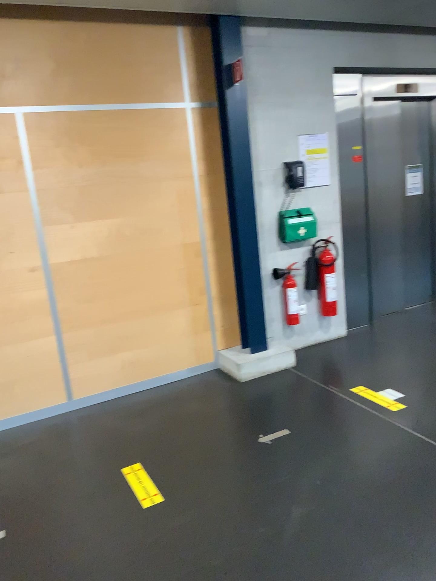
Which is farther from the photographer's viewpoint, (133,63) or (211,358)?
(211,358)

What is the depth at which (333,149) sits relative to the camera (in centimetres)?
414

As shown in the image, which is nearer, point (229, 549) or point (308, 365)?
point (229, 549)

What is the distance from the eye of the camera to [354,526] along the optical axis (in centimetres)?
202

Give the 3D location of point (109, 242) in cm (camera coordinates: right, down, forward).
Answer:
(-77, -29, 344)

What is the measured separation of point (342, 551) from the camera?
6.22 feet

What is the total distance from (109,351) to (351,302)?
7.42ft

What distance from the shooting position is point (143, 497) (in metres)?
2.35

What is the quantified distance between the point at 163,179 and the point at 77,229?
2.39ft

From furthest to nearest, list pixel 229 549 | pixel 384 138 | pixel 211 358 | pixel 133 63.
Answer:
pixel 384 138, pixel 211 358, pixel 133 63, pixel 229 549

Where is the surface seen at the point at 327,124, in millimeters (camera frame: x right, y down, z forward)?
(929, -1345, 4074)

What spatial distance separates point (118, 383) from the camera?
11.9 ft

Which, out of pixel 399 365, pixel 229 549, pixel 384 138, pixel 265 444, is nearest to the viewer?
pixel 229 549

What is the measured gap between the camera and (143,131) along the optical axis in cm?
343

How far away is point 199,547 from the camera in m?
2.00

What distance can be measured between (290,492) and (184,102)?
2.70 metres

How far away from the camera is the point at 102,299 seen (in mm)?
3473

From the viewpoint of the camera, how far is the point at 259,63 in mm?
3693

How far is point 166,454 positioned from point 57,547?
786mm

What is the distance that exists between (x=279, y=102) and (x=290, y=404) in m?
2.34

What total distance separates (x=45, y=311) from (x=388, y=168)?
11.1 ft

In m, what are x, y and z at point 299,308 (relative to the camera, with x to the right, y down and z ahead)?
(0.71, 0.21, 4.14)

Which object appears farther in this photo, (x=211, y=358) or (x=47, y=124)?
(x=211, y=358)
